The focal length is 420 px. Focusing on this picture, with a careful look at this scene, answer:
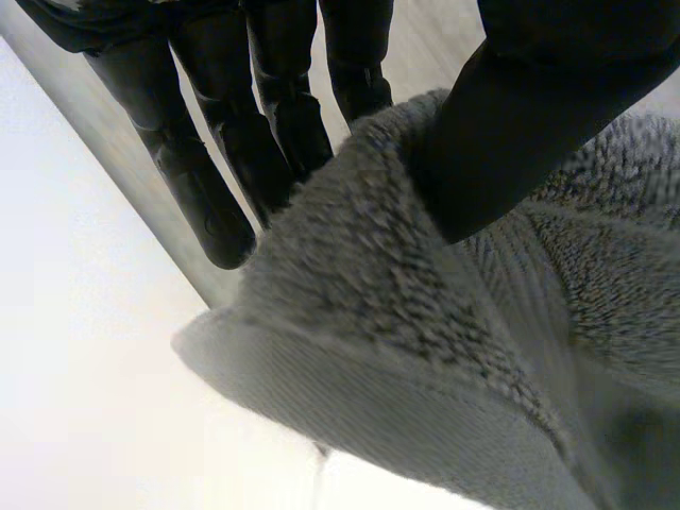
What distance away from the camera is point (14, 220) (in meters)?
0.536

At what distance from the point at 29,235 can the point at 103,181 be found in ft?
0.662

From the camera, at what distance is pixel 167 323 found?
0.606m

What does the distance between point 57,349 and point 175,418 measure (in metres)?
0.148

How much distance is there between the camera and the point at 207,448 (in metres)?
0.493

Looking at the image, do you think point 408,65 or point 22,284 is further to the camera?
point 408,65

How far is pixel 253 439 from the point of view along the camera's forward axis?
0.584 m

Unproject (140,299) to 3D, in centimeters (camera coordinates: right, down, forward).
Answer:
(-29.2, 5.9, 60.5)

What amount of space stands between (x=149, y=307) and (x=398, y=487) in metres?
0.421

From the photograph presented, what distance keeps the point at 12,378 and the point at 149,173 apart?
1.373 feet

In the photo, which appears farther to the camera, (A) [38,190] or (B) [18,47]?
(B) [18,47]

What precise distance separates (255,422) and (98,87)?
2.019 ft

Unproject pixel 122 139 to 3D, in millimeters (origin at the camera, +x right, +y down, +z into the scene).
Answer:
(-376, -205, 712)

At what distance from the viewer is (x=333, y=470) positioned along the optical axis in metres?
0.656

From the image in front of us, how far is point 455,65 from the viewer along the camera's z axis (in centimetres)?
67.8

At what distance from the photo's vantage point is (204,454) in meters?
0.483

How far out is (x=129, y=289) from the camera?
23.35 inches

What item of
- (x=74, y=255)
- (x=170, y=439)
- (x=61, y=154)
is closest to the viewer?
(x=170, y=439)

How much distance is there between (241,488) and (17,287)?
34.7cm

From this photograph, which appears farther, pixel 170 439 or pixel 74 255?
pixel 74 255

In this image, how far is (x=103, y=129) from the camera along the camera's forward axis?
71.2 cm

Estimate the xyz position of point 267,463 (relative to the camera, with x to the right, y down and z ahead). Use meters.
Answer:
(-0.102, 0.283, 0.571)

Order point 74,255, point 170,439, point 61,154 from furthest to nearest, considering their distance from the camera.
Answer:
point 61,154
point 74,255
point 170,439
